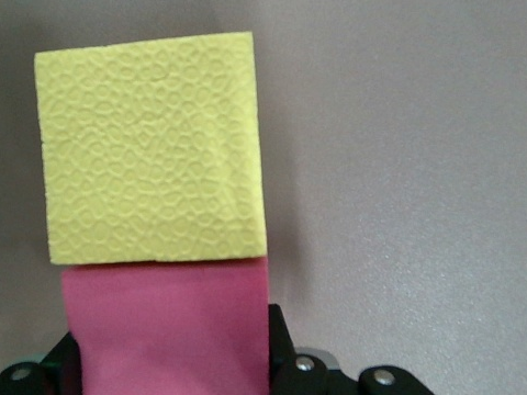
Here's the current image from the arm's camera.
The yellow block near x=148, y=123: how wide? Use mm. A rough figure will do. Return JSON. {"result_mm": 60}
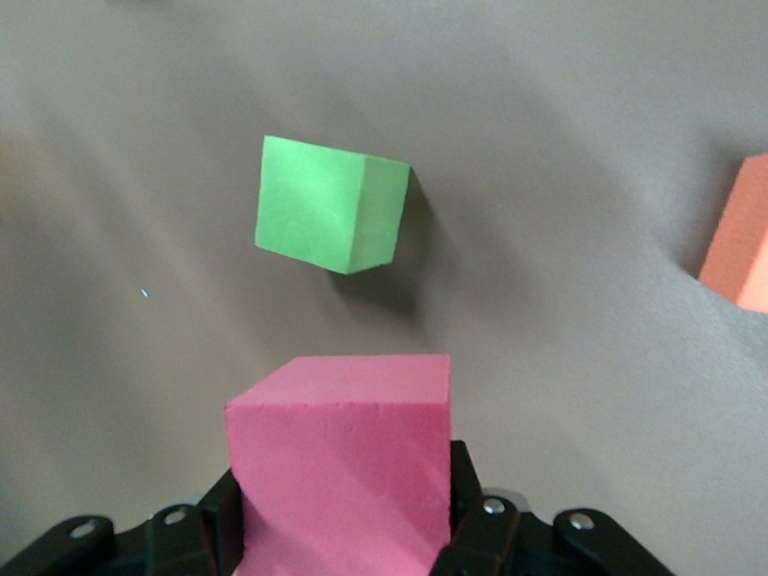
The green block near x=331, y=203: how wide? Use mm. A rough figure will do. Return JSON. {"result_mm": 79}
